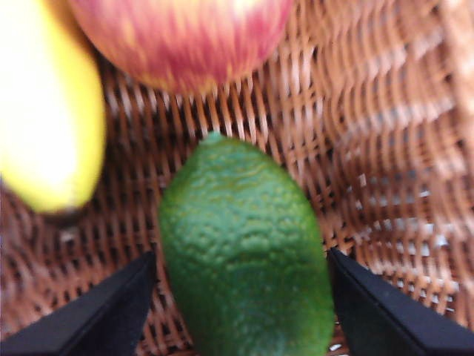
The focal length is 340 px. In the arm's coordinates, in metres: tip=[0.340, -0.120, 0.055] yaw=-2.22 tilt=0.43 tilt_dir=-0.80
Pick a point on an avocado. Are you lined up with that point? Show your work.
Avocado: pixel (244, 248)
Spot straight below the gripper: (245, 259)
Error right in the picture ≈ -0.002 m
Error up in the picture ≈ 0.007 m
Picture right, in the arm's axes = (cos(yaw), sin(yaw)) = (cos(-2.22), sin(-2.22)) = (-0.605, -0.797)
Picture up, in the arm's axes = (-sin(yaw), cos(yaw)) = (0.797, -0.605)
Move = error right * picture right + error up * picture up = -0.002 * (-0.605, -0.797) + 0.007 * (0.797, -0.605) = (0.007, -0.003) m
New position = tip + move = (0.340, -0.120) + (0.007, -0.003) = (0.347, -0.123) m
Length of the move = sqrt(0.007^2 + (-0.003)^2) = 0.008 m
Lined up (within 0.02 m)? 0.008 < 0.02, so yes
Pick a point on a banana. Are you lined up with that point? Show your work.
Banana: pixel (48, 112)
Spot straight below the gripper: (245, 259)
Error right in the picture ≈ -0.060 m
Error up in the picture ≈ 0.048 m
Picture right, in the arm's axes = (cos(yaw), sin(yaw)) = (cos(-2.22), sin(-2.22)) = (-0.605, -0.797)
Picture up, in the arm's axes = (-sin(yaw), cos(yaw)) = (0.797, -0.605)
Move = error right * picture right + error up * picture up = -0.060 * (-0.605, -0.797) + 0.048 * (0.797, -0.605) = (0.075, 0.019) m
New position = tip + move = (0.340, -0.120) + (0.075, 0.019) = (0.415, -0.101) m
Length of the move = sqrt(0.075^2 + 0.019^2) = 0.077 m
Lined up (within 0.02 m)? 0.077 >= 0.02, so no
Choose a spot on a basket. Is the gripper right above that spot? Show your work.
Basket: pixel (385, 149)
Spot straight below the gripper: (245, 259)
Error right in the picture ≈ 0.053 m
Error up in the picture ≈ 0.041 m
Picture right, in the arm's axes = (cos(yaw), sin(yaw)) = (cos(-2.22), sin(-2.22)) = (-0.605, -0.797)
Picture up, in the arm's axes = (-sin(yaw), cos(yaw)) = (0.797, -0.605)
Move = error right * picture right + error up * picture up = 0.053 * (-0.605, -0.797) + 0.041 * (0.797, -0.605) = (0.001, -0.067) m
New position = tip + move = (0.340, -0.120) + (0.001, -0.067) = (0.341, -0.187) m
Length of the move = sqrt(0.001^2 + (-0.067)^2) = 0.067 m
Lined up (within 0.02 m)? 0.067 >= 0.02, so no
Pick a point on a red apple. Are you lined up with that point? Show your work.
Red apple: pixel (181, 38)
Spot straight below the gripper: (245, 259)
Error right in the picture ≈ -0.018 m
Error up in the picture ≈ 0.064 m
Picture right, in the arm's axes = (cos(yaw), sin(yaw)) = (cos(-2.22), sin(-2.22)) = (-0.605, -0.797)
Picture up, in the arm's axes = (-sin(yaw), cos(yaw)) = (0.797, -0.605)
Move = error right * picture right + error up * picture up = -0.018 * (-0.605, -0.797) + 0.064 * (0.797, -0.605) = (0.062, -0.024) m
New position = tip + move = (0.340, -0.120) + (0.062, -0.024) = (0.402, -0.144) m
Length of the move = sqrt(0.062^2 + (-0.024)^2) = 0.066 m
Lined up (within 0.02 m)? 0.066 >= 0.02, so no
